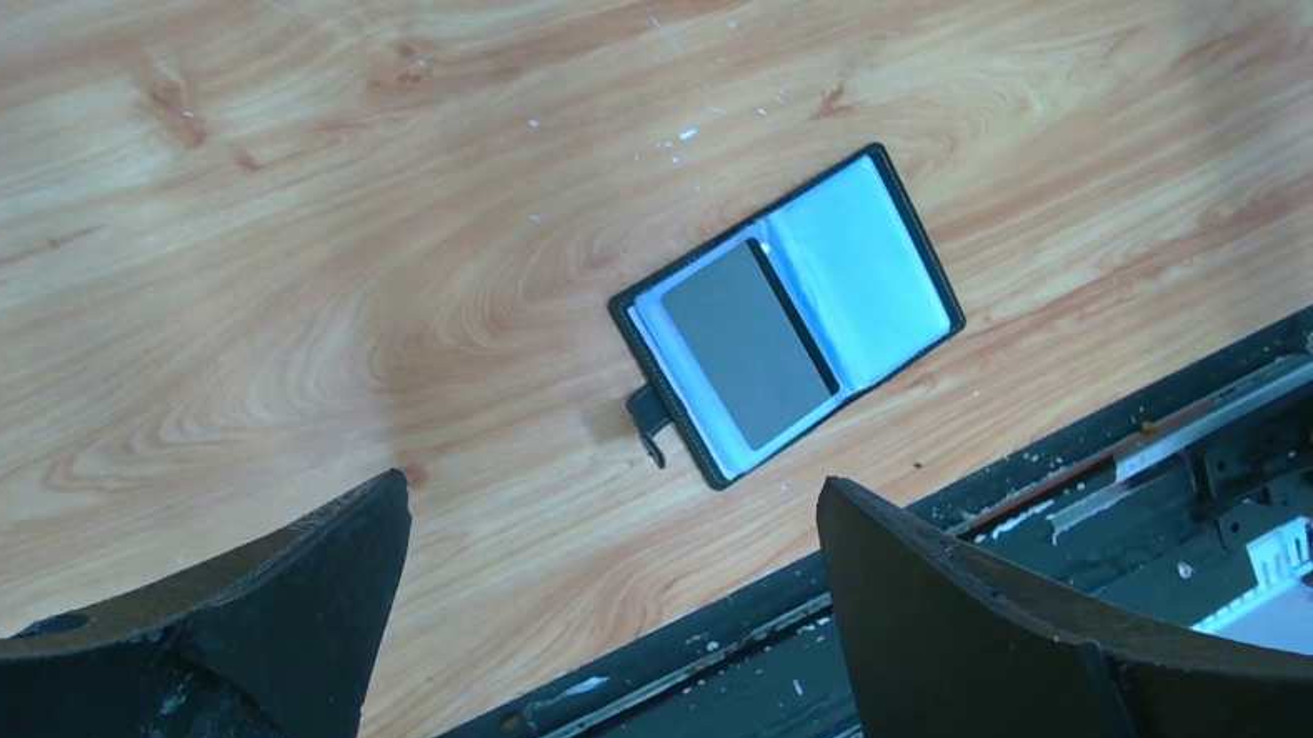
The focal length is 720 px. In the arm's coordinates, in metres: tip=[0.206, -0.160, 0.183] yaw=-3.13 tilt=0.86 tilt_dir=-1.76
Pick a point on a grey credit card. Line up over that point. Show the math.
Grey credit card: at (732, 309)
Spot straight below the gripper: (522, 424)
Error right in the image ≈ 0.095 m
Error up in the image ≈ 0.053 m
Image right, in the arm's axes = (cos(yaw), sin(yaw)) = (cos(-3.13), sin(-3.13)) = (-1.000, -0.012)
Image up, in the arm's axes = (-sin(yaw), cos(yaw)) = (0.012, -1.000)
Move = error right · image right + error up · image up = 0.095 · (-1.000, -0.012) + 0.053 · (0.012, -1.000) = (-0.094, -0.054) m
New position = tip + move = (0.206, -0.160) + (-0.094, -0.054) = (0.112, -0.214) m
Distance to move = √((-0.094)² + (-0.054)²) = 0.108 m
Lined up already (within 0.02 m)? 0.108 ≥ 0.02, so no
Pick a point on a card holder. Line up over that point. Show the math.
Card holder: at (805, 304)
Spot straight below the gripper: (522, 424)
Error right in the image ≈ 0.132 m
Error up in the image ≈ 0.056 m
Image right, in the arm's axes = (cos(yaw), sin(yaw)) = (cos(-3.13), sin(-3.13)) = (-1.000, -0.012)
Image up, in the arm's axes = (-sin(yaw), cos(yaw)) = (0.012, -1.000)
Move = error right · image right + error up · image up = 0.132 · (-1.000, -0.012) + 0.056 · (0.012, -1.000) = (-0.131, -0.058) m
New position = tip + move = (0.206, -0.160) + (-0.131, -0.058) = (0.075, -0.218) m
Distance to move = √((-0.131)² + (-0.058)²) = 0.143 m
Lined up already (within 0.02 m)? 0.143 ≥ 0.02, so no
